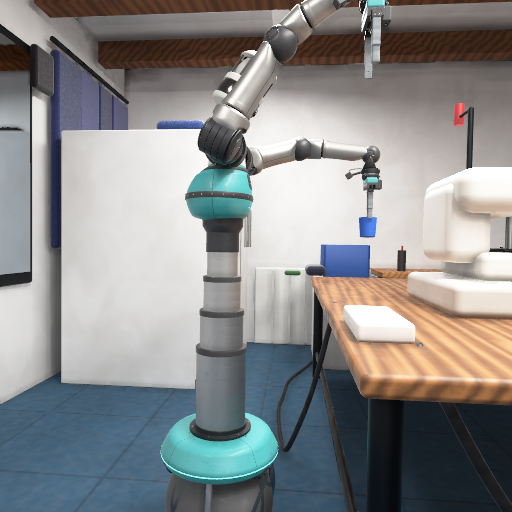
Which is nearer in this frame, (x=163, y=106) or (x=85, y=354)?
(x=85, y=354)

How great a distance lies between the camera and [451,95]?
3.89 m

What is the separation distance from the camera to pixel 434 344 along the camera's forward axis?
101.7cm

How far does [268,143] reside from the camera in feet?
13.31

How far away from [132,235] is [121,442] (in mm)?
1290

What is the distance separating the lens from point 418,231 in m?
3.95

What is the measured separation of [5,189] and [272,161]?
1.75 m

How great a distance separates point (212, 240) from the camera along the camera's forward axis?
125.3 centimetres

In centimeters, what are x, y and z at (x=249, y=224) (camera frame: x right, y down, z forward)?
(-5.3, -25.7, 338.6)

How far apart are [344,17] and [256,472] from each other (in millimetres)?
3191

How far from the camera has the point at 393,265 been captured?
398.4 centimetres

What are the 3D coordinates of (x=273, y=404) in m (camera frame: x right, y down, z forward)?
(0.107, 0.906, 2.535)

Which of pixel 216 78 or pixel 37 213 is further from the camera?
pixel 216 78

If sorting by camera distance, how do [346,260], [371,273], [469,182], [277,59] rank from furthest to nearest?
[371,273] > [346,260] > [469,182] > [277,59]

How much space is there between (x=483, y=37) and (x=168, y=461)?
11.988 ft

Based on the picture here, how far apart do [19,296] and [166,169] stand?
1.23m

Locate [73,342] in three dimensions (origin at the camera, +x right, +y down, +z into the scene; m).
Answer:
(-1.240, 0.588, 2.824)

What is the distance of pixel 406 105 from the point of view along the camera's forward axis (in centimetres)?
393.0

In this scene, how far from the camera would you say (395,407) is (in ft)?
2.62

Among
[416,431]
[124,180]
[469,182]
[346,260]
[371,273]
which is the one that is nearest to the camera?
[469,182]

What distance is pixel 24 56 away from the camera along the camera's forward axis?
254.3 cm

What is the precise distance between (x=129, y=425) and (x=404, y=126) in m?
3.44
